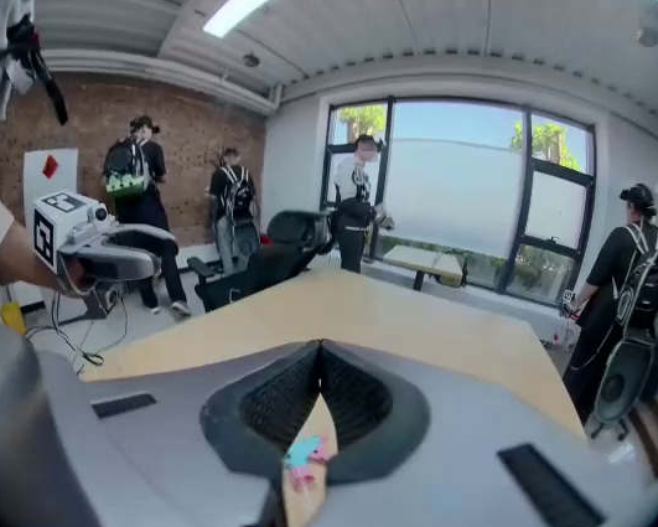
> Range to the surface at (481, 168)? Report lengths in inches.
65.3 in
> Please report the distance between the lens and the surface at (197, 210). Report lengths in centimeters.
206.3 cm
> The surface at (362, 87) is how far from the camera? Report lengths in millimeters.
1695 mm
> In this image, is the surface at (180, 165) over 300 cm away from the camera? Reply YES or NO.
NO
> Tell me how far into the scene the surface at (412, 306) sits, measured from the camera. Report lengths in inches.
27.9 in
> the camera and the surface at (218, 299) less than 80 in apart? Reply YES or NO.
YES
